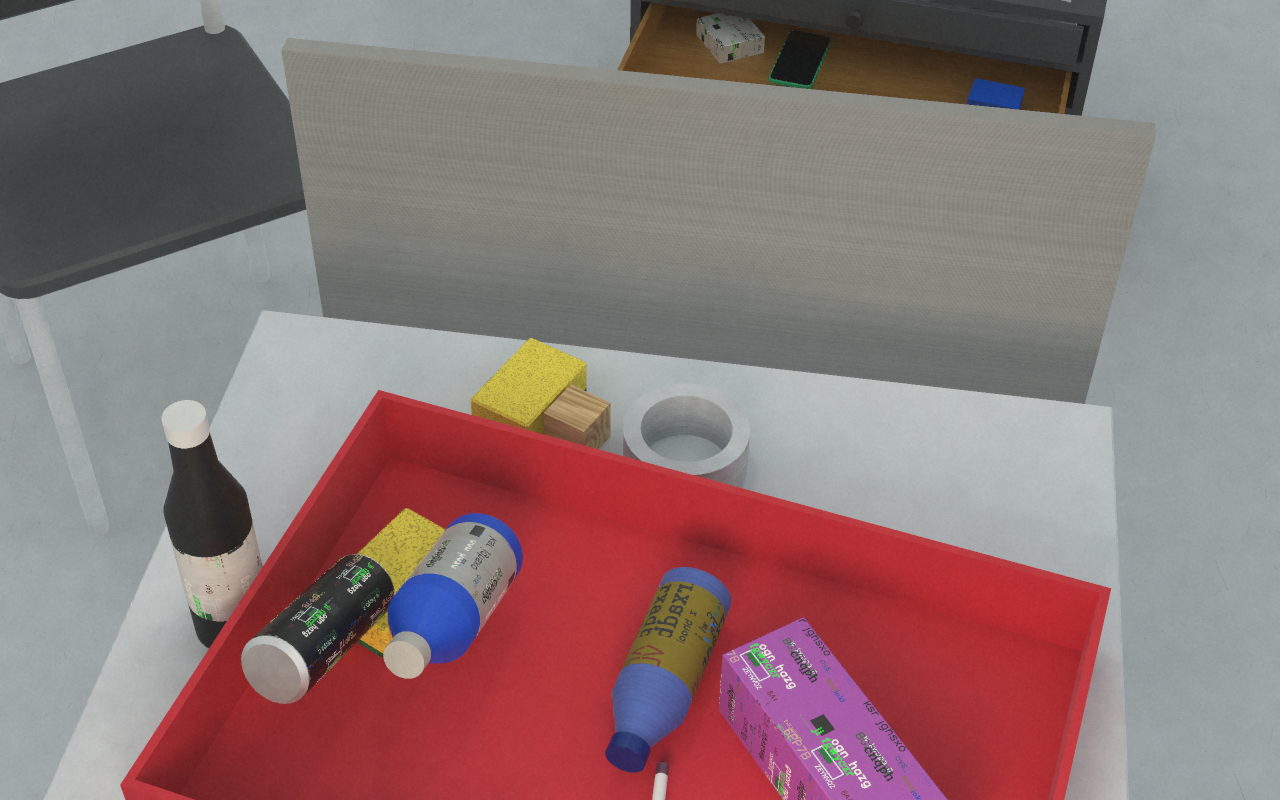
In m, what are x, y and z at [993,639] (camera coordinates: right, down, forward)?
(0.274, 0.185, 1.391)

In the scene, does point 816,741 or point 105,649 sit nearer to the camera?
point 816,741

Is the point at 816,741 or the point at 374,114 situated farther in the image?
the point at 374,114

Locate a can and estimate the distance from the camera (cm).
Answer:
[317,629], 124.6 cm

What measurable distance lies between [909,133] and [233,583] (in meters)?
0.718

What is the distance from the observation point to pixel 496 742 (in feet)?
4.332

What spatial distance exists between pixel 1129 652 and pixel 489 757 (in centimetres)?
126.3

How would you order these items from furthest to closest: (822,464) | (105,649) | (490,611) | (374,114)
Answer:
(105,649)
(374,114)
(822,464)
(490,611)

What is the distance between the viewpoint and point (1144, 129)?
1.581 meters

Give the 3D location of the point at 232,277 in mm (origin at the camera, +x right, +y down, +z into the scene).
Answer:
(-640, -192, 2824)

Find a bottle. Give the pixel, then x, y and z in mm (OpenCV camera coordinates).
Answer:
(665, 663), at (18, 191, 1303)

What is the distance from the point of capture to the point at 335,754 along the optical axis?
131.2cm

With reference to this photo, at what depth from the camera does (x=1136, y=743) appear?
2.232 m

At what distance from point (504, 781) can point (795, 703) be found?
0.718ft

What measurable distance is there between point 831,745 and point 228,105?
4.794ft

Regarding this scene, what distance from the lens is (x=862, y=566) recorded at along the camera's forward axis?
55.31 inches

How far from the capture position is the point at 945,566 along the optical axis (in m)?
1.372

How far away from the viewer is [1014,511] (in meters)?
1.488

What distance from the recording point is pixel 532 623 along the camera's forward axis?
55.02 inches
